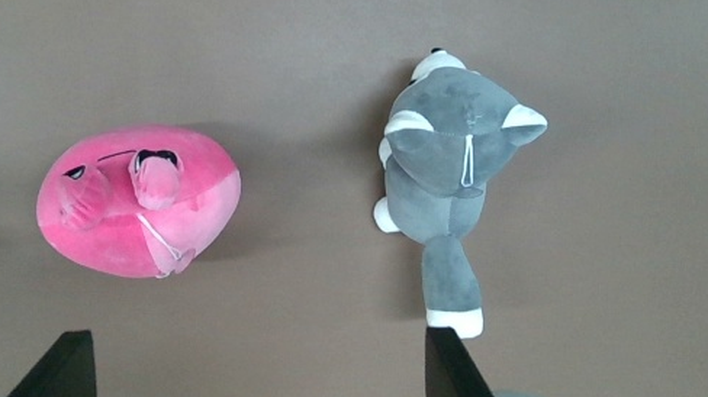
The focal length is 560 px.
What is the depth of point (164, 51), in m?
0.609
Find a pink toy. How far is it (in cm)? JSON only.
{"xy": [138, 202], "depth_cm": 44.7}
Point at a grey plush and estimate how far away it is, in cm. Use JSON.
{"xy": [447, 183], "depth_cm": 49.9}
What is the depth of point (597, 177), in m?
0.636
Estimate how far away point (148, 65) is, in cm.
60.9
